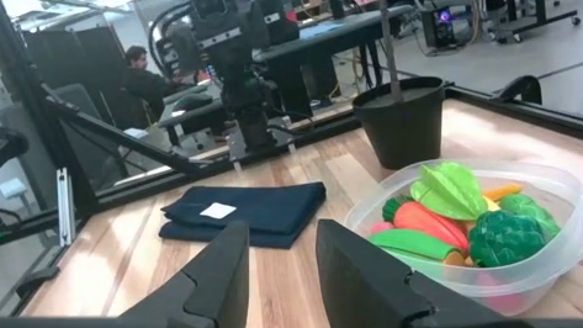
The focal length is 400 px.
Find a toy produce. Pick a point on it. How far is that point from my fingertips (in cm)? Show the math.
Where the fingertips would meet: pixel (285, 235), depth ≈ 10.9 cm
Toy produce: pixel (505, 237), depth ≈ 27.0 cm
Ahead = object depth − fingertip depth = 27.0 − 10.9 = 16.1 cm
Right of the fingertips ≈ 16.6 cm
Down from the fingertips ≈ 2.9 cm
Distance = √(ahead² + right² + down²) = √(16.1² + 16.6² + 2.9²) = 23.3 cm
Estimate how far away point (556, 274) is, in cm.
25.3
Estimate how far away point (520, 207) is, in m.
0.333
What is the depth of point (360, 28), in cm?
114.2
